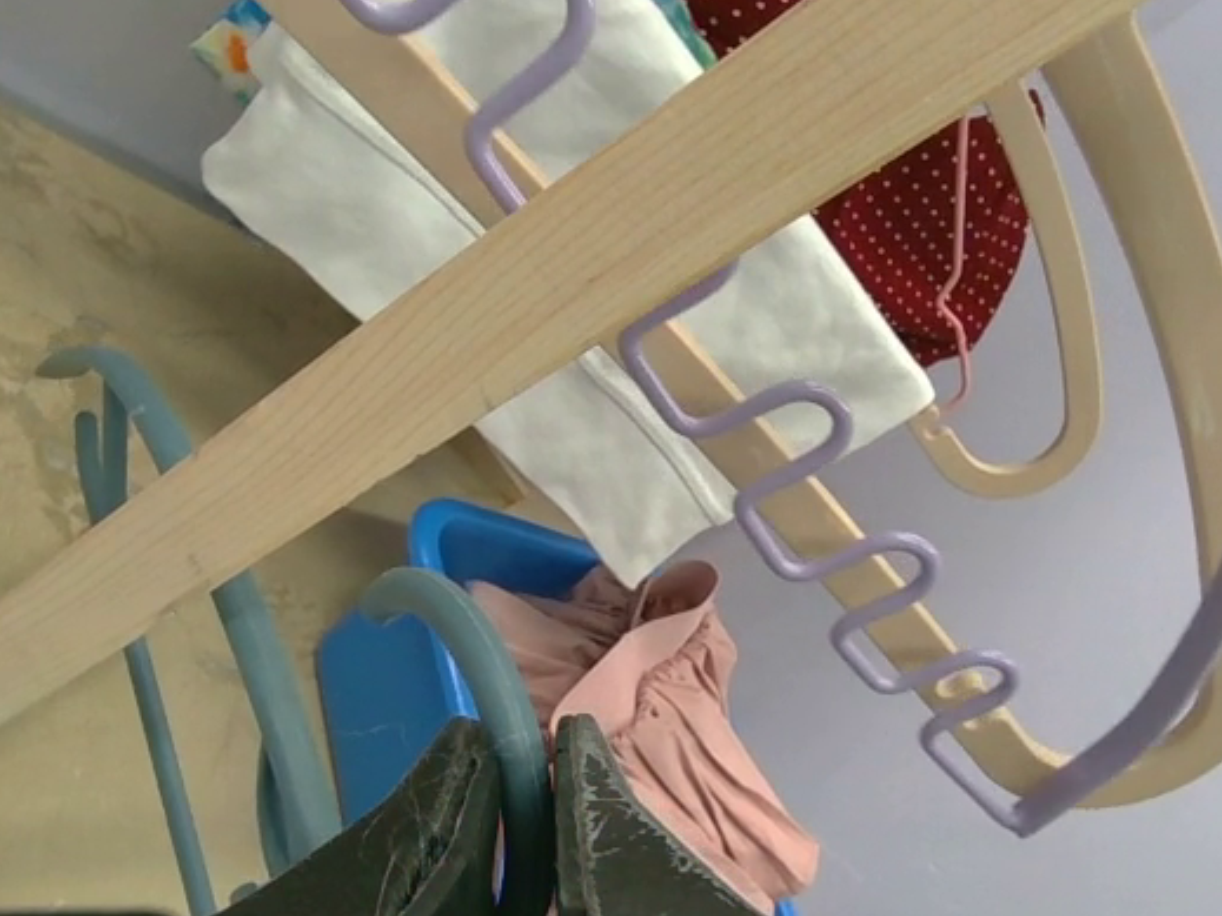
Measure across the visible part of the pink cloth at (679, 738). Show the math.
Physical span ≈ 23.3 cm
Endpoints: (590, 576), (772, 906)
Span in pixels = √((772 − 590)² + (906 − 576)²) = 377 px
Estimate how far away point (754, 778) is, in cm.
63.8
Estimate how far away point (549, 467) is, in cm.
51.2
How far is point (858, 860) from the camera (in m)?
0.868
